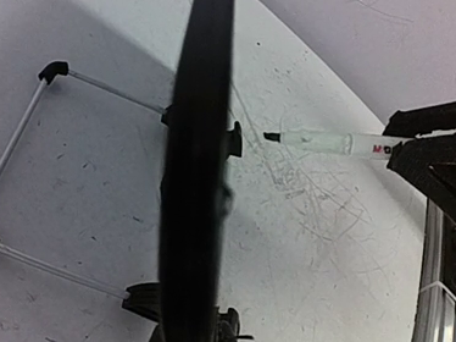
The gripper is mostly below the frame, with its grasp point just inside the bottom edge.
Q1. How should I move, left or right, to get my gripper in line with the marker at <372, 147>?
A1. right

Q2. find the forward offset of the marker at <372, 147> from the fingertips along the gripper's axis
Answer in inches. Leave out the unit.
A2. 2.8

